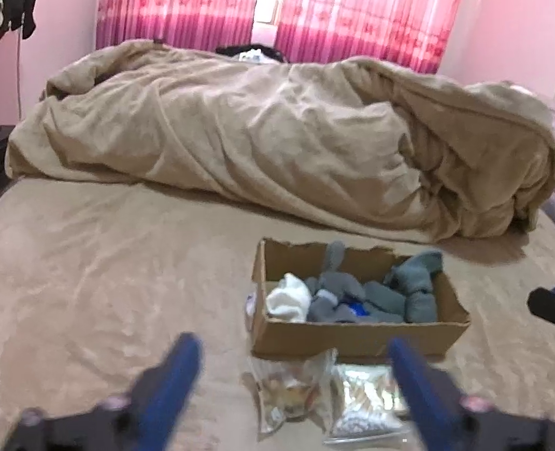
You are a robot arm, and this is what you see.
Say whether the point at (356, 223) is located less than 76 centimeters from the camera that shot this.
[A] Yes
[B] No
A
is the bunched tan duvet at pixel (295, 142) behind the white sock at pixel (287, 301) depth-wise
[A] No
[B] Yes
B
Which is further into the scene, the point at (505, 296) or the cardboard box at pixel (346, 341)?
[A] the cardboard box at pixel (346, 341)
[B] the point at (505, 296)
B
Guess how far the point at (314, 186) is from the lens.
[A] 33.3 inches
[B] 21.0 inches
B
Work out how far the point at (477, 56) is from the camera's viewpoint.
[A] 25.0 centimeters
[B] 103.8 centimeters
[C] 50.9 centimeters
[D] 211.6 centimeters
D
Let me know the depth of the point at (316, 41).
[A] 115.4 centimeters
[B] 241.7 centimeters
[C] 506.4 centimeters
B
